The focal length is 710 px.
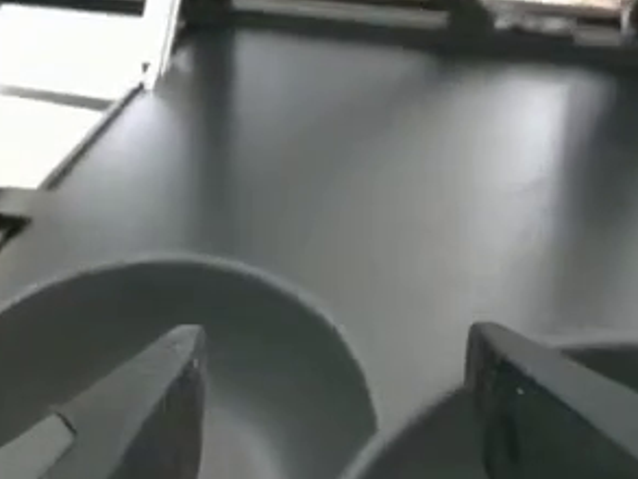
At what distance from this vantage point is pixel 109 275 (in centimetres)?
28.7

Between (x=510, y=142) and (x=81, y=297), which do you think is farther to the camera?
(x=510, y=142)

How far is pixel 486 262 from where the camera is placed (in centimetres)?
37.3

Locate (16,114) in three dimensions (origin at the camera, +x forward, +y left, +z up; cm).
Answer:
(200.4, 88.5, 36.5)

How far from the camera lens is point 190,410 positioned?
9.1 centimetres

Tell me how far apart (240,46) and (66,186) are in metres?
0.204

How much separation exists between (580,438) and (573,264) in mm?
314

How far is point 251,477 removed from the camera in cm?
27.7

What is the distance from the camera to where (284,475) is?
10.87 inches

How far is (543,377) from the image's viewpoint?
0.086 metres

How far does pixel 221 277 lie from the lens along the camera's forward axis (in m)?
0.282

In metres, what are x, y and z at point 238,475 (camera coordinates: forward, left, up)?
(0.277, 0.032, -0.093)

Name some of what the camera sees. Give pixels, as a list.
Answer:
- single bowl [264,379]

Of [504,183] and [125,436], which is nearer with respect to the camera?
[125,436]

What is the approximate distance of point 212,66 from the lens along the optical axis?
0.527 meters

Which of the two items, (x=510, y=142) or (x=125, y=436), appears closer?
(x=125, y=436)

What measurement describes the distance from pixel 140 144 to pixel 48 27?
2284 mm

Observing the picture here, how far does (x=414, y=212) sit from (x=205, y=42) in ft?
0.840
